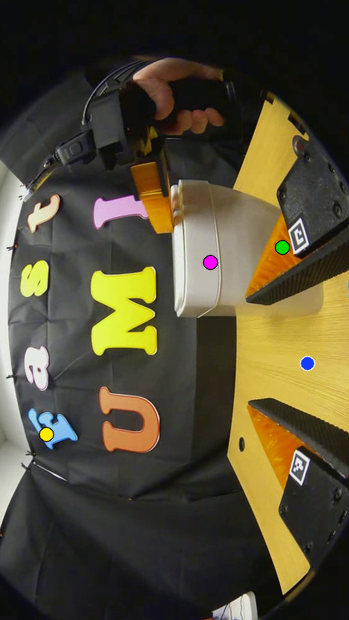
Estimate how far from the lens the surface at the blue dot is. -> 29.4 centimeters
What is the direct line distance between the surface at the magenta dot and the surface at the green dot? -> 11.8 centimeters
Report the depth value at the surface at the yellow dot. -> 68.9 centimeters
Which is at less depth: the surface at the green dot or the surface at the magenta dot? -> The surface at the green dot
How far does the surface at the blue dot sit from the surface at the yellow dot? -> 125.0 centimeters
